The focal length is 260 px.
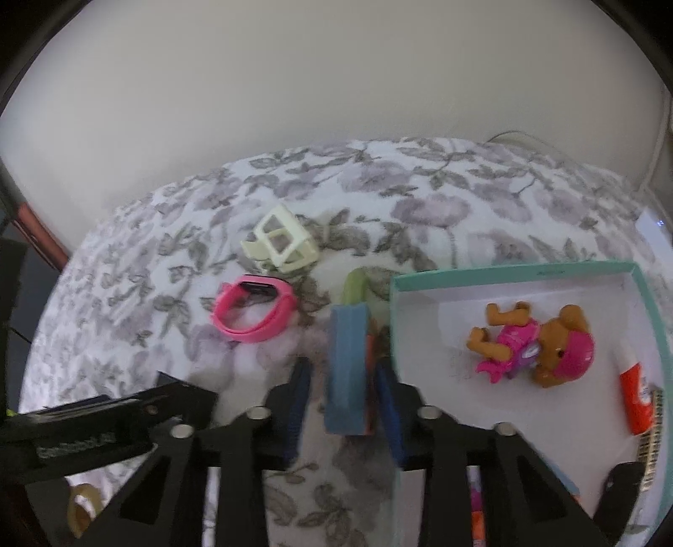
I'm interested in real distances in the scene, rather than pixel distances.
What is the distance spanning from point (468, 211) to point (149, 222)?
1.463 feet

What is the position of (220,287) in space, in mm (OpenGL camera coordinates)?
(-105, 8, -208)

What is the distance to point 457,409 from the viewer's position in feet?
0.406

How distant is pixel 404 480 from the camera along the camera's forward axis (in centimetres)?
10.9

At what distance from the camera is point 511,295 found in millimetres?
148

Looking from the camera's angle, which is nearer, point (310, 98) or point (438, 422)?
point (438, 422)

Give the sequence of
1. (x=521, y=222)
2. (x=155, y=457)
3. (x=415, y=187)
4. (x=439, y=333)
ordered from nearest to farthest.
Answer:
(x=155, y=457) < (x=439, y=333) < (x=521, y=222) < (x=415, y=187)

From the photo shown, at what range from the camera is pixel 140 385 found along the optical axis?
0.562ft

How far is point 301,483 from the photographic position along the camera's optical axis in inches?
4.72

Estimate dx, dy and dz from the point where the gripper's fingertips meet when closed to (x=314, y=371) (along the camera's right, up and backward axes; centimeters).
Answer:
(-1.8, -1.0, -2.6)

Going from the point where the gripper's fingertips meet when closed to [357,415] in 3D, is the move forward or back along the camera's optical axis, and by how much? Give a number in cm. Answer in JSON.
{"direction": "back", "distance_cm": 2.8}

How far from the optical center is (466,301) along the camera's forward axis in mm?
155

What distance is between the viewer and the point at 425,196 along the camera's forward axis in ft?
0.715

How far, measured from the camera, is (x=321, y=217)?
226 millimetres

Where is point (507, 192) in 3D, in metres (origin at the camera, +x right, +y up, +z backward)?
(0.168, 0.105, -0.206)

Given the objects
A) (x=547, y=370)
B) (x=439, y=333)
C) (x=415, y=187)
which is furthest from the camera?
(x=415, y=187)

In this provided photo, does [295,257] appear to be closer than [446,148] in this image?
Yes

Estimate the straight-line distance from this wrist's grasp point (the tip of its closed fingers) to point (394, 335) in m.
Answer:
0.031

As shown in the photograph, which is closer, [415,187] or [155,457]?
[155,457]

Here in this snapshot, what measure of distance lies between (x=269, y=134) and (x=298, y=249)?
0.274 m

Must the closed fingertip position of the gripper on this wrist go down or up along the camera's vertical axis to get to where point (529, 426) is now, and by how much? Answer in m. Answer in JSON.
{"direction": "down", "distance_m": 0.038}

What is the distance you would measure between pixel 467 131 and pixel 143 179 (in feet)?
2.077

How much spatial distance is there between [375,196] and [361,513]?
0.247 meters

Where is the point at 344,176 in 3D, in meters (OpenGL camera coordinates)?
(0.004, 0.128, -0.257)

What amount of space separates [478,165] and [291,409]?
0.295m

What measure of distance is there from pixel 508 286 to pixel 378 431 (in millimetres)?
122

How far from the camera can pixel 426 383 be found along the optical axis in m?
0.135
